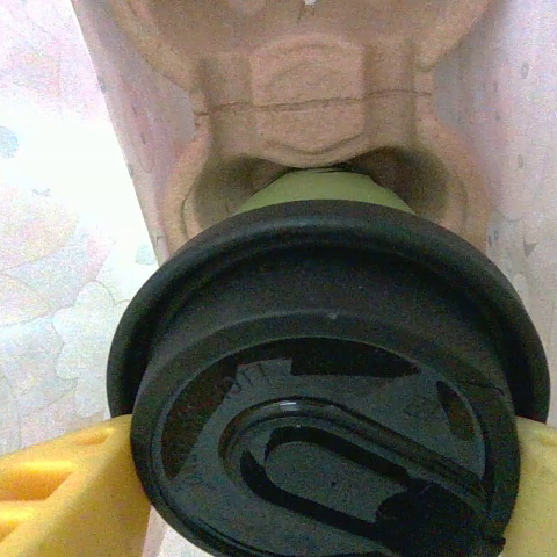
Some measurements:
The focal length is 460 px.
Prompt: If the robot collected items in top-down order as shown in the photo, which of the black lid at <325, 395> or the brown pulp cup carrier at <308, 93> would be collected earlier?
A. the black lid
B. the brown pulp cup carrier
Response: B

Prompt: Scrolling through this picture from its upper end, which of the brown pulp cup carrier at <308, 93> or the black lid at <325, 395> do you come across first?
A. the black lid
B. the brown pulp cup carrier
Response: B

